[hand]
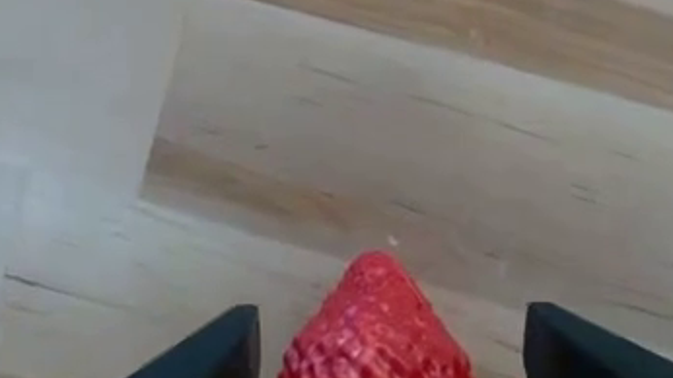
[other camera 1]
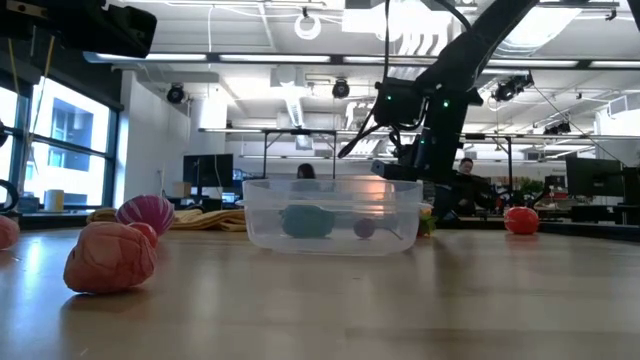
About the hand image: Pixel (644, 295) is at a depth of 0.116 m.
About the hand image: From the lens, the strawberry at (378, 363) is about 0.097 m away.
